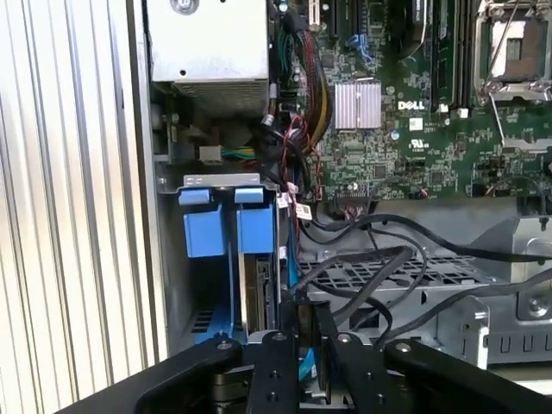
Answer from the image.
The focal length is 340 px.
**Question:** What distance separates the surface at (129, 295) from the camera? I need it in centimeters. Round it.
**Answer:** Estimated at 36cm.

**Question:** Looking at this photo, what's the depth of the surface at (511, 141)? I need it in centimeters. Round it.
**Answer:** Estimated at 31cm.

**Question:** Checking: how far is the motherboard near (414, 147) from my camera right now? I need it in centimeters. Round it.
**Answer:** 34cm from the camera.

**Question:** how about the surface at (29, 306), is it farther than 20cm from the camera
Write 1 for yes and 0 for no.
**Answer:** 1

